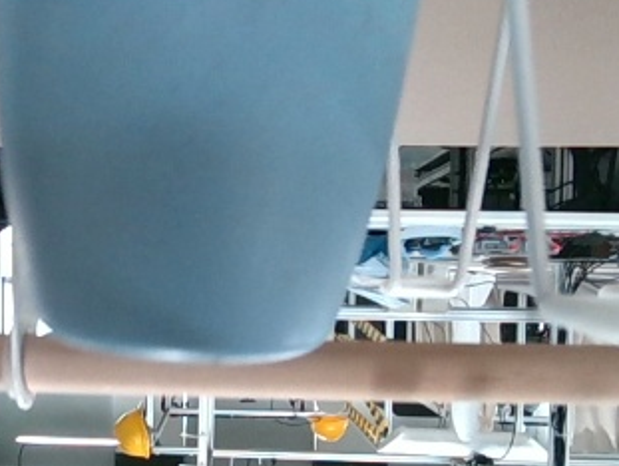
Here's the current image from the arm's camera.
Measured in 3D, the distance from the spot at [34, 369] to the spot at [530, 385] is 10.9 centimeters.
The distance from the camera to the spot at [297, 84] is 12.5 centimeters.
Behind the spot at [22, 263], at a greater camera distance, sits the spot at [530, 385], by 3.8 centimeters.
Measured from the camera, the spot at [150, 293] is 12.7 centimeters away.
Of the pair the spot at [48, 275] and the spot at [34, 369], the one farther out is the spot at [34, 369].
